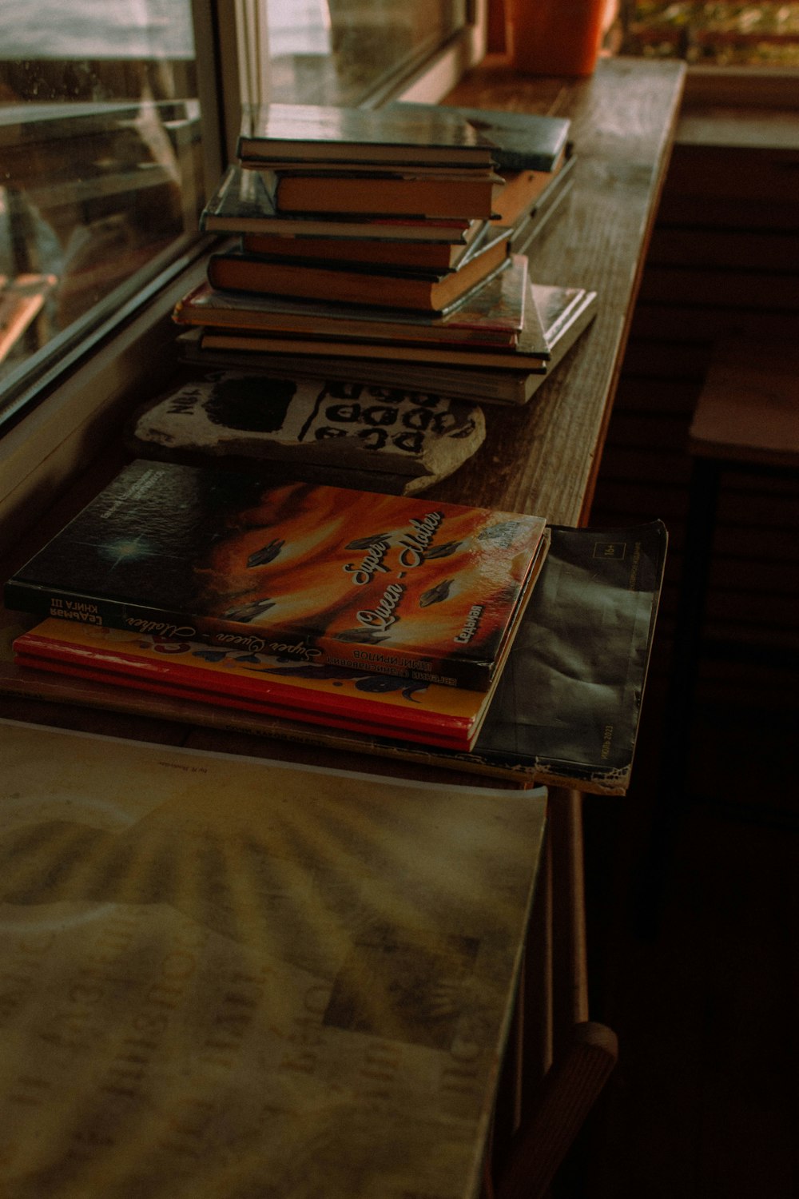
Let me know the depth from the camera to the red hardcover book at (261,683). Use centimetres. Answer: 95.6 cm
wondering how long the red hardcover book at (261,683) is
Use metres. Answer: 0.285 m
